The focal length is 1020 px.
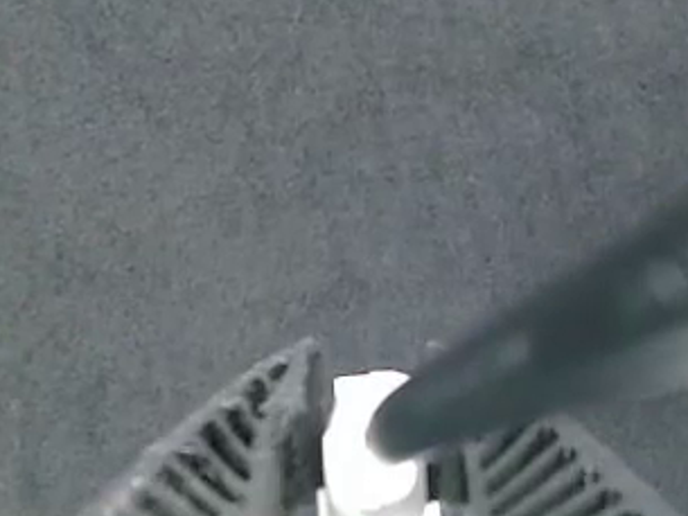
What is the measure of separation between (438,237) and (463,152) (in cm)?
2.1

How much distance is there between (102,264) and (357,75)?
0.071 metres

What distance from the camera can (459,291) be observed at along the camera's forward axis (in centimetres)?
22.7

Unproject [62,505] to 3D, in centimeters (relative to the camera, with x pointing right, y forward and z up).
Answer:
(-5.7, 21.7, -5.0)

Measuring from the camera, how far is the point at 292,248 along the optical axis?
228 mm

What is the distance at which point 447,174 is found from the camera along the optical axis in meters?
0.232

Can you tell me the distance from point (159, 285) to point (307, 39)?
2.59 inches

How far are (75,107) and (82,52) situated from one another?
1.3 centimetres

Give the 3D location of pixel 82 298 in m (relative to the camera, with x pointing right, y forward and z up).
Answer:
(-0.055, 0.225, -0.009)

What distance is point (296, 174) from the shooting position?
0.761ft

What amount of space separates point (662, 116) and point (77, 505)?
0.155m

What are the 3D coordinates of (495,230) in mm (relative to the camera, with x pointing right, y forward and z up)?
(34, 230, 6)

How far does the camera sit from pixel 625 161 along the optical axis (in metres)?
0.234

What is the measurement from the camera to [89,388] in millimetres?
221

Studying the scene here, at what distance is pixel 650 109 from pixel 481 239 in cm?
5.2

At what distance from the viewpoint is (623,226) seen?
230mm

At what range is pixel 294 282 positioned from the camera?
227mm

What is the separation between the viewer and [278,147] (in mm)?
233
